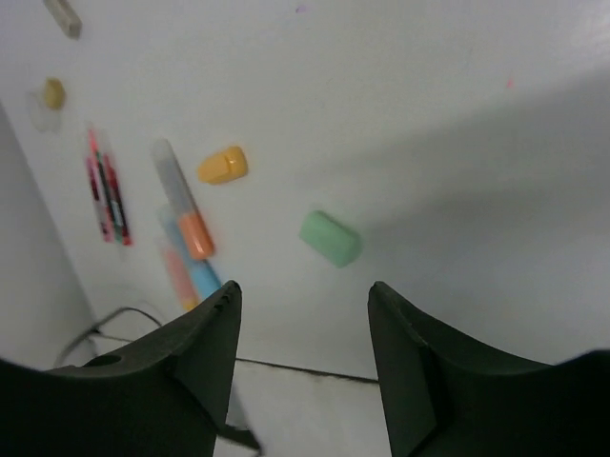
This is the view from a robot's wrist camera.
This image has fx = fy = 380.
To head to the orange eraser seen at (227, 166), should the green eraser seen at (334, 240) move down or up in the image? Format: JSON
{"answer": "up"}

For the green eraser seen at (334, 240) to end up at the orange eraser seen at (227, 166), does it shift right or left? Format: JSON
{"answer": "left"}

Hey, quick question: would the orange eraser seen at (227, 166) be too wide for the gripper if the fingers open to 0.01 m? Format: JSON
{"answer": true}

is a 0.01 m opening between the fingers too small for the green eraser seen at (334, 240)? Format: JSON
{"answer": true}

